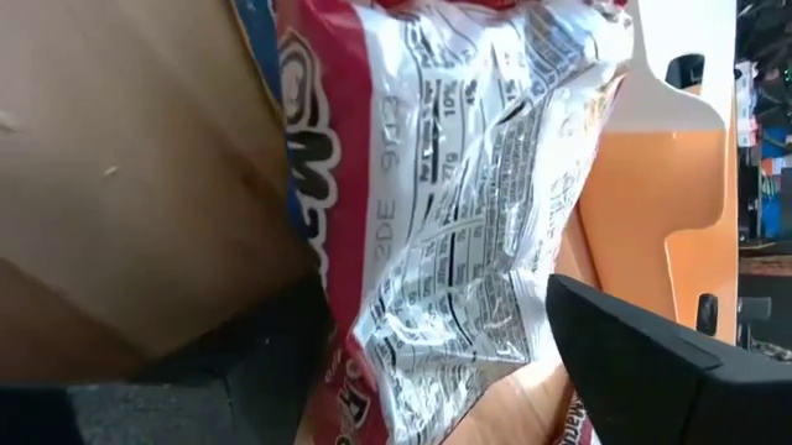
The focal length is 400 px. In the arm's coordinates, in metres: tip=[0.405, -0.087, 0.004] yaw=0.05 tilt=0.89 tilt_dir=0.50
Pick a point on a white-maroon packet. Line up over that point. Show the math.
White-maroon packet: at (470, 211)
Spot straight below the gripper: (442, 291)
Offset right in the image ≈ -0.020 m (measured in the arm's xy plane; from this camera angle, the point appears right of the landing spot)
Offset up in the image ≈ 0.021 m
Image right, in the arm's axes = (cos(yaw), sin(yaw)) = (cos(0.05), sin(0.05)) = (0.999, 0.050)
Image up, in the arm's axes = (-sin(yaw), cos(yaw)) = (-0.050, 0.999)
Move = offset right * image right + offset up * image up = -0.020 * (0.999, 0.050) + 0.021 * (-0.050, 0.999) = (-0.021, 0.020) m
Goal = tip + move = (0.405, -0.087) + (-0.021, 0.020) = (0.384, -0.067) m
Distance to move = sqrt((-0.021)^2 + 0.020^2) = 0.029 m
Lined up to begin with (within 0.02 m)? 0.029 >= 0.02, so no
